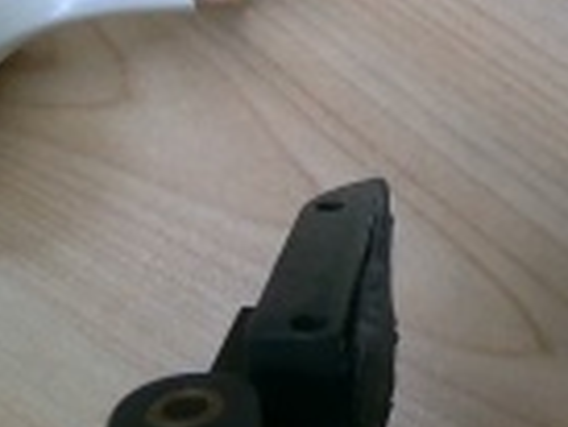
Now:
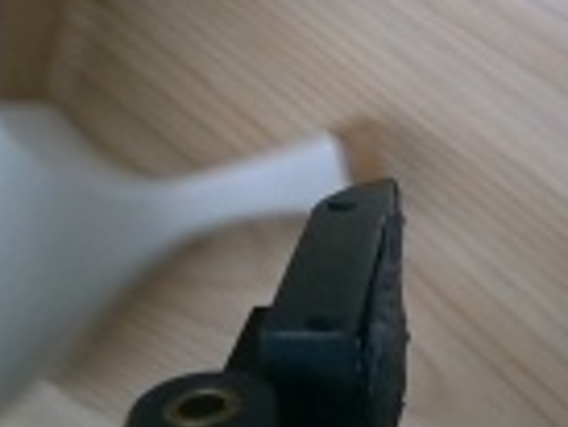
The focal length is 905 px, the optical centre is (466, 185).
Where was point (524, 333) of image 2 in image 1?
[406, 135]
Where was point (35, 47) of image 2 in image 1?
out of view
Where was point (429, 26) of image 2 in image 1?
out of view
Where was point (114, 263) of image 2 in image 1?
out of view
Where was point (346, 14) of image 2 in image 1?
out of view
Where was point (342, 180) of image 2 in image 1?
out of view
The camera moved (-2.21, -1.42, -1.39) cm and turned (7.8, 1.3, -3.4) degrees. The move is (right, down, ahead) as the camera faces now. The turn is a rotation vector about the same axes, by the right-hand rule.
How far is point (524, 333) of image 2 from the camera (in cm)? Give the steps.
Same point in image 1: (406, 135)
Lens distortion: small
With the camera's turn undone = (406, 135) rotated by (-7.8, -1.3, 3.4) degrees = (385, 254)
Parallax in x = 385 - 524 = -139 px
Pixels from centre = 385 - 466 = -81 px
Depth = (focal length * move right - pixels from centre * move ahead) / parallax = (905 * (-2.21) - (-81) * (-1.39)) / (-139) = (-2000.05 - 112.59) / (-139) = -2112.64 / (-139) = 15.2 cm
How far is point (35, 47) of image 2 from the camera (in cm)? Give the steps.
Same point in image 1: out of view, so can't triangulate
Estimated depth ~ 12.7 cm
